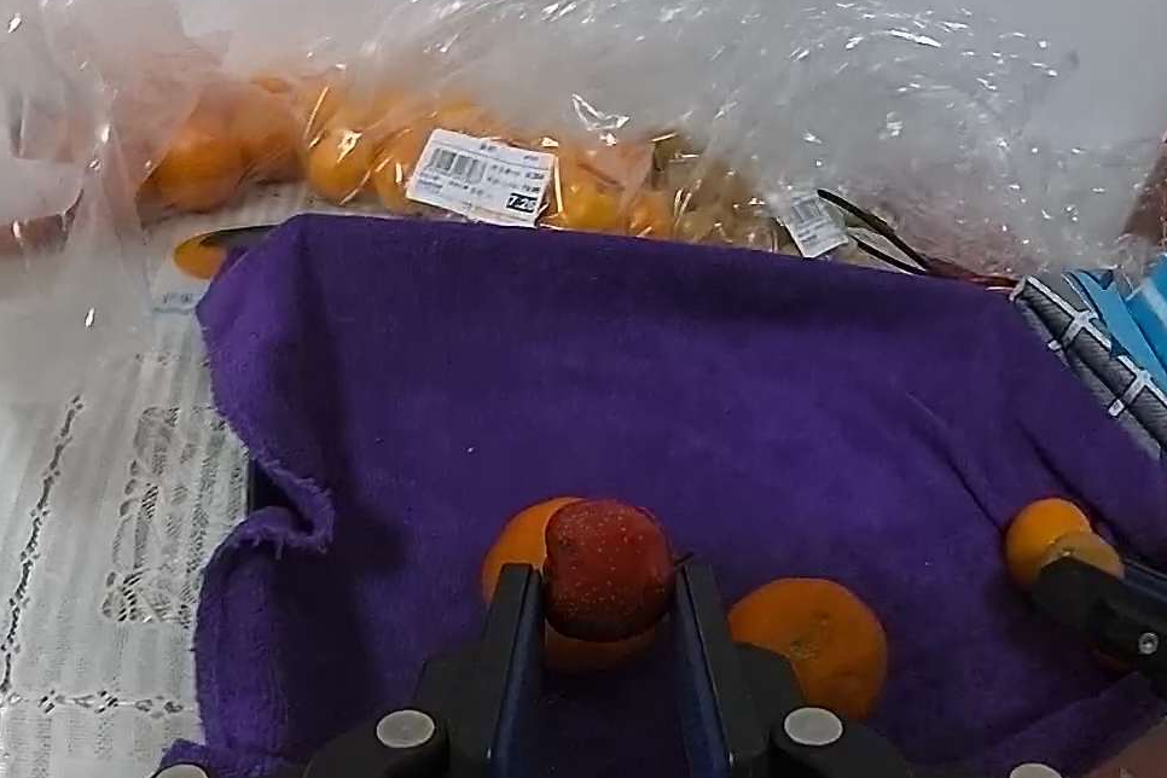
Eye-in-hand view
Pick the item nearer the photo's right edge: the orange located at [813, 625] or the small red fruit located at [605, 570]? The orange.
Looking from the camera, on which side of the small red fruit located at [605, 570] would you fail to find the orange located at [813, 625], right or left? Left.
